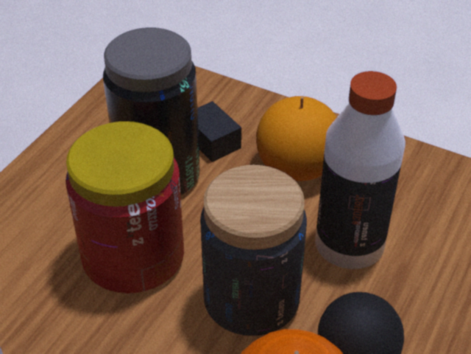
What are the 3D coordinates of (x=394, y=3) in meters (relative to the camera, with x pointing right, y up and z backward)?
(0.172, 0.187, -0.873)

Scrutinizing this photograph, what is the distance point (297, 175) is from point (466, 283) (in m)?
0.154

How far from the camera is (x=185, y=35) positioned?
0.829 metres

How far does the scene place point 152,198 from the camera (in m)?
0.535

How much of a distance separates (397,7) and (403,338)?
45.3cm

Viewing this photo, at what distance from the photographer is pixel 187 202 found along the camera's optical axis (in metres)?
0.658

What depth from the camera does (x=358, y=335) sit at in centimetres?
50.5

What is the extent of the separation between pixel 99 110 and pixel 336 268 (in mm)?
275

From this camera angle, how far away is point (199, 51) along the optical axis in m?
0.808

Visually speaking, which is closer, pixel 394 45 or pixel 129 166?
pixel 129 166

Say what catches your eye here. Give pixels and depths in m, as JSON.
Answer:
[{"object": "bottle", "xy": [360, 174], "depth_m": 0.540}]

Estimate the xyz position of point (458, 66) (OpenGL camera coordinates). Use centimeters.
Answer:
(21.9, 10.8, -79.1)

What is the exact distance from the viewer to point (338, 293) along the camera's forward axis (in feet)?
1.944

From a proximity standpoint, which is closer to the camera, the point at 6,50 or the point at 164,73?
the point at 164,73

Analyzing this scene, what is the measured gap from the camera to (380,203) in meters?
0.563

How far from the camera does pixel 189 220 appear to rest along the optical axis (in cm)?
64.4

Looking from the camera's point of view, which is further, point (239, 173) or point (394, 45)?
point (394, 45)

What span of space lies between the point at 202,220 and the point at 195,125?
4.93 inches
